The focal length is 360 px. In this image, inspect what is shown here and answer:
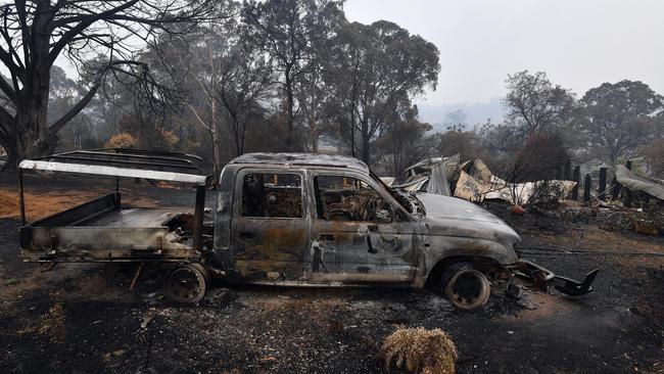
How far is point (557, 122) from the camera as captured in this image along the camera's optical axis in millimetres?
35781

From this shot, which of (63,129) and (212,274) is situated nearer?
(212,274)

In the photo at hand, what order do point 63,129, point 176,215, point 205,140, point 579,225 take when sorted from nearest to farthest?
point 176,215
point 579,225
point 205,140
point 63,129

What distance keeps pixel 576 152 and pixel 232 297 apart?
47.0 metres

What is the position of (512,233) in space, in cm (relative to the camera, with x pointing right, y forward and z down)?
(221, 434, 57)

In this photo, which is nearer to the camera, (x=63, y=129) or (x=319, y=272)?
(x=319, y=272)

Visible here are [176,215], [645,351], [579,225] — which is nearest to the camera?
[645,351]

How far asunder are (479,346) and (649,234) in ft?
29.6

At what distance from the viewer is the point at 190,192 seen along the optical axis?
12.2 metres

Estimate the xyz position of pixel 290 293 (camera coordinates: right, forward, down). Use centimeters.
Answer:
(-54, 464, 140)

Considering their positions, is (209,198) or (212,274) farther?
(209,198)

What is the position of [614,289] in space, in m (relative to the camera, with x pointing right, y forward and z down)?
(4.30, 5.40, 1.56)

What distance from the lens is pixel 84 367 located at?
323 cm

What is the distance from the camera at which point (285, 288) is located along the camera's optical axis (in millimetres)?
4645

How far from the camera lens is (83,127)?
34.2 meters

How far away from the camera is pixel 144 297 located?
176 inches

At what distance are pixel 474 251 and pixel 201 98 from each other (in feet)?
106

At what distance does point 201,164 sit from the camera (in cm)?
2473

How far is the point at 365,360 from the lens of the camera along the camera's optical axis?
3.48 metres

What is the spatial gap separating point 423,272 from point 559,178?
19.8 m

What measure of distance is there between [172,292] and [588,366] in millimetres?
4580

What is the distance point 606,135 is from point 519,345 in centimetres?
4788

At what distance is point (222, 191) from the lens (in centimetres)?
408
